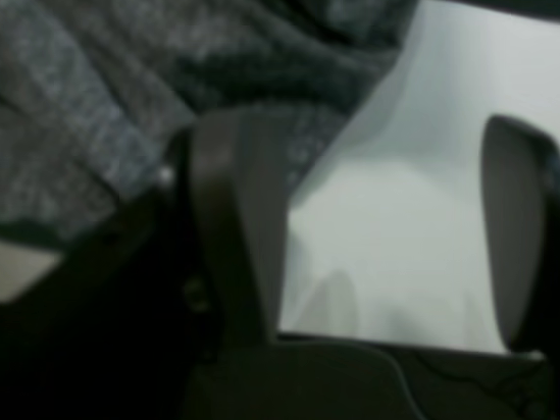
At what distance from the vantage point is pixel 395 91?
0.16 meters

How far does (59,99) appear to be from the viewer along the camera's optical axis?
0.15 metres

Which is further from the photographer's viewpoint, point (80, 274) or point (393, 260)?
point (393, 260)

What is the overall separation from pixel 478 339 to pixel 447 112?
0.227 ft

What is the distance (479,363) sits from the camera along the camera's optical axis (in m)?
0.16

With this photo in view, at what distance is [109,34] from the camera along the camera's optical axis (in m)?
0.15

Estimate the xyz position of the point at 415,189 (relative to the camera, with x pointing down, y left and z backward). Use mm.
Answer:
(-6, -40, -162)

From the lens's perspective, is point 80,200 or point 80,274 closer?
point 80,274

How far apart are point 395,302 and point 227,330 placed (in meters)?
0.08

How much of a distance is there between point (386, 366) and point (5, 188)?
11.1 centimetres

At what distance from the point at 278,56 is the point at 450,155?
0.06 metres

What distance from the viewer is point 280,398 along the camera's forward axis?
0.521 feet

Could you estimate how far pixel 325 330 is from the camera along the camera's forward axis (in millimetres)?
162

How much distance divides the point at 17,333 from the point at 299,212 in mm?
102

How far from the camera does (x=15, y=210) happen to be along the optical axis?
157 mm

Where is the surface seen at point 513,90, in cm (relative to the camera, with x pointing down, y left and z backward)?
(-3.7, -7.1, -16.1)

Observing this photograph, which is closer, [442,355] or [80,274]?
[80,274]

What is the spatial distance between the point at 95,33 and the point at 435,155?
9.8 cm

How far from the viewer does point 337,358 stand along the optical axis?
15.8cm

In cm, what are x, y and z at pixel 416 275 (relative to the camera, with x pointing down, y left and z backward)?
(2.0, -4.1, -16.1)

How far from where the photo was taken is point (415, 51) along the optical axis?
0.16 meters
